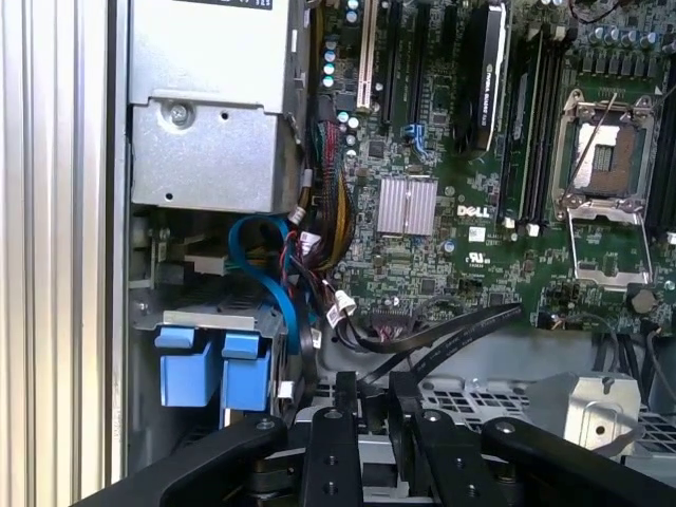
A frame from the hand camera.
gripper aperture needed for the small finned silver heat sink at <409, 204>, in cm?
4.3cm

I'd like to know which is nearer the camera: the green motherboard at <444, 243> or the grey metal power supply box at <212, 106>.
the grey metal power supply box

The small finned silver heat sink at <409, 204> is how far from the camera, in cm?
32.2cm

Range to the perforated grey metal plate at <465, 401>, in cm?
33.8cm

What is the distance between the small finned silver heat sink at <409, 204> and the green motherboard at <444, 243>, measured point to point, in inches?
1.7in

